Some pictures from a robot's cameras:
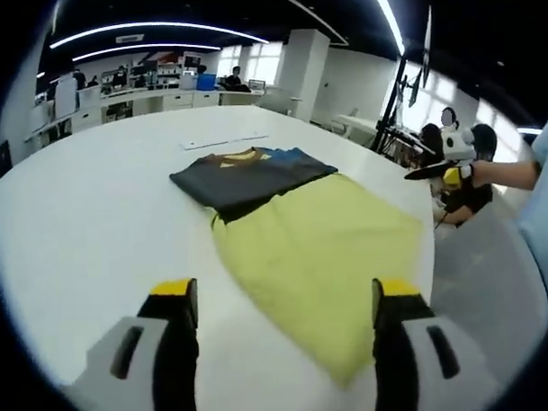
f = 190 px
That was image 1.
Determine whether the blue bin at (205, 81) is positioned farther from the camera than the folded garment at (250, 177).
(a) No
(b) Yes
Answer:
b
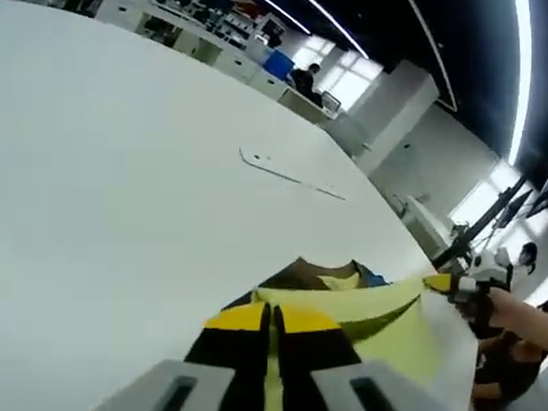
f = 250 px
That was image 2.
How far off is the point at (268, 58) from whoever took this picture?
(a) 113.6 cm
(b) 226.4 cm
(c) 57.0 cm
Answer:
b
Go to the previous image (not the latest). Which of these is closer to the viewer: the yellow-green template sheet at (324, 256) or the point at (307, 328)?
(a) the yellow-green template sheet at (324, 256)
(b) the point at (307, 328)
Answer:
b
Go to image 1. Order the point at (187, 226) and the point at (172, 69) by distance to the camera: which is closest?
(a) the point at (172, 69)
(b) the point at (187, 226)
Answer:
b
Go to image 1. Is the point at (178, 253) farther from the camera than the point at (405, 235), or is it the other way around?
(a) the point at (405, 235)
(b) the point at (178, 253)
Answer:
a
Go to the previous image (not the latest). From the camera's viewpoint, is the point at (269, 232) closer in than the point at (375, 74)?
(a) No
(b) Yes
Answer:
b
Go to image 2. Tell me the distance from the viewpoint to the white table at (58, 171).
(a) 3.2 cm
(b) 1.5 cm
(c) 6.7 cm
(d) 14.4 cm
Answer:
d
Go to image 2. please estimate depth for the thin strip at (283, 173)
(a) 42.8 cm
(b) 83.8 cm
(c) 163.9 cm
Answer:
a
